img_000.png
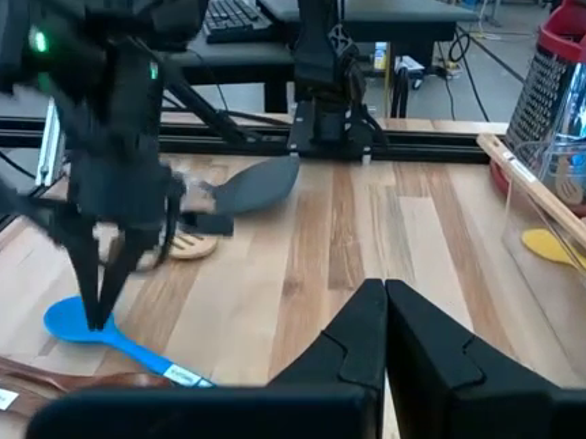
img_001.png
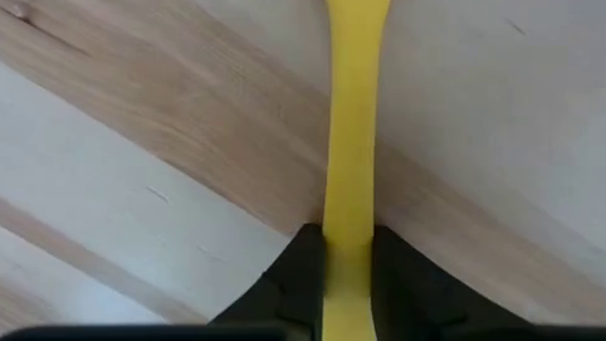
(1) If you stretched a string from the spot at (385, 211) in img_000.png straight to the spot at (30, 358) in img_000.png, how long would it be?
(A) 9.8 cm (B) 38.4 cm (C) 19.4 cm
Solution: (B)
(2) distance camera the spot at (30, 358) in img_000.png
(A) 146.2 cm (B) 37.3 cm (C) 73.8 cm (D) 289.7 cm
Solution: (B)
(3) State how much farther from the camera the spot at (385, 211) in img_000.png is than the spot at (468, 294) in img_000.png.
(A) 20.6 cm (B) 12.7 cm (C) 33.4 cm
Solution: (B)
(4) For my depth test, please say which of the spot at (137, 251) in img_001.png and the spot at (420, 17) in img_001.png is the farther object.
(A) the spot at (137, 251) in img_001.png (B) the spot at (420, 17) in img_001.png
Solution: (A)
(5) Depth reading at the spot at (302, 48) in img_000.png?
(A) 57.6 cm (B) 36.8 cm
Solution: (A)
